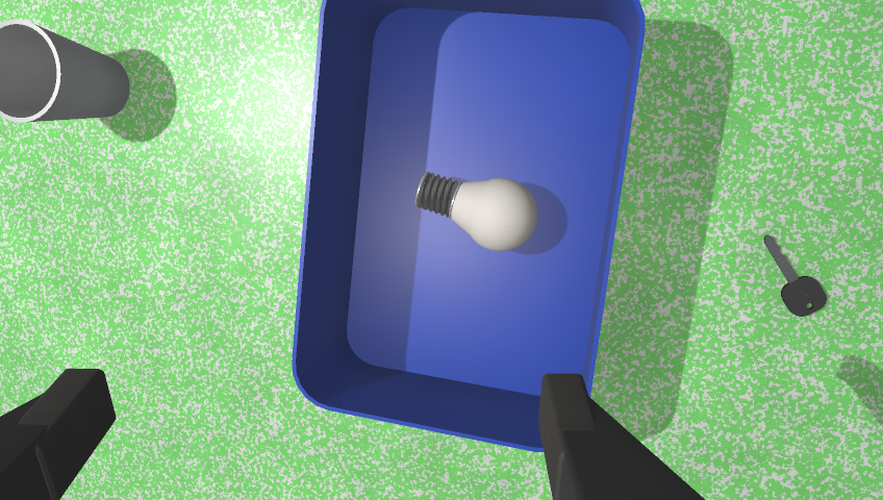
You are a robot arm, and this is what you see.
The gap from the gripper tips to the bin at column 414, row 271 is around 13.5 inches.
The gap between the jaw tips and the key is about 14.9 inches.
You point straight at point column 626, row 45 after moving 5.4 inches right and 0.8 inches up.
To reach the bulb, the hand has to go right.
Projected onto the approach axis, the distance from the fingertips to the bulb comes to 10.9 inches.
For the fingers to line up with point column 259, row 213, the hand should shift 4.7 inches left.
